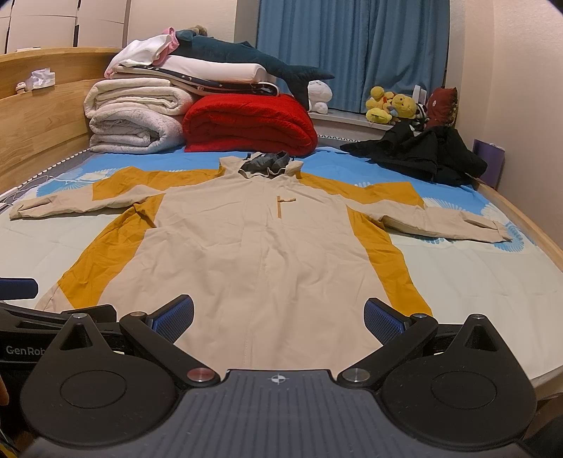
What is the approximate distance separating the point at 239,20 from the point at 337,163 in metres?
1.246

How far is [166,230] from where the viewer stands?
1.728 feet

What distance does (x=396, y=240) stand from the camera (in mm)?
567

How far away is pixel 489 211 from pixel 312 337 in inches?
35.85

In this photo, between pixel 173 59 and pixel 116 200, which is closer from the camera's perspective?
pixel 116 200

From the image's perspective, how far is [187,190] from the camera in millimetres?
677

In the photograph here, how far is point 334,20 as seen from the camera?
5.482 ft

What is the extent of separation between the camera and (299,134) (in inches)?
41.37

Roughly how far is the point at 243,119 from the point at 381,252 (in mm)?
812

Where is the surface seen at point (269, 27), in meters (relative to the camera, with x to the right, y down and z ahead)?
(-0.102, -1.804, 1.749)

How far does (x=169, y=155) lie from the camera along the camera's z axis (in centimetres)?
105.2

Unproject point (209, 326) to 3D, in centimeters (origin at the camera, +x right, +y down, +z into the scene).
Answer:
(-9.8, 12.3, 33.6)

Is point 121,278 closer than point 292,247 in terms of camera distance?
Yes

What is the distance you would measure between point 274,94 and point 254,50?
0.306 meters

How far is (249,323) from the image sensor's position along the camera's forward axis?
0.345 m

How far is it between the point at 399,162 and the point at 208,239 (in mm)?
953

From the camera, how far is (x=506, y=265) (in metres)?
0.487

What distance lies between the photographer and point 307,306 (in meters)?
0.381

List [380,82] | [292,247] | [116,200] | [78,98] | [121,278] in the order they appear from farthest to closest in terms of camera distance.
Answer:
[380,82] > [78,98] > [116,200] > [292,247] > [121,278]

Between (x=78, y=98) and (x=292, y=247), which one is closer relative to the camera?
(x=292, y=247)

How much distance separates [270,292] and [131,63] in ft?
4.276

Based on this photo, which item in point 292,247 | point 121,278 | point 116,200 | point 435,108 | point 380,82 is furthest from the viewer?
point 380,82

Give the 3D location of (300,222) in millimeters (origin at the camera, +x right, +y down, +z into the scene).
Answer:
(45, -31, 593)
